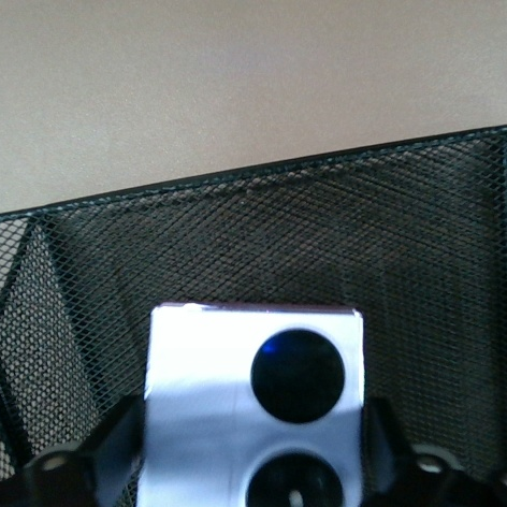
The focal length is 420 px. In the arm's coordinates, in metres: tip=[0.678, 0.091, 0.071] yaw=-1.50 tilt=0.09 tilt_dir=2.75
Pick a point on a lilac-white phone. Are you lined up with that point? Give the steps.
Lilac-white phone: pixel (255, 403)
Spot straight below the gripper: (258, 410)
Offset right in the image ~ 0.001 m
Offset up in the image ~ 0.015 m
Image right, in the arm's axes = (cos(yaw), sin(yaw)) = (cos(-1.50), sin(-1.50)) = (0.071, -0.997)
Image up, in the arm's axes = (-sin(yaw), cos(yaw)) = (0.997, 0.071)
Move = offset right * image right + offset up * image up = 0.001 * (0.071, -0.997) + 0.015 * (0.997, 0.071) = (0.015, 0.000) m
Target = tip + move = (0.678, 0.091) + (0.015, 0.000) = (0.693, 0.091) m
Distance to move = sqrt(0.015**2 + 0.000**2) = 0.015 m
Lined up (within 0.02 m)? 0.015 < 0.02, so yes
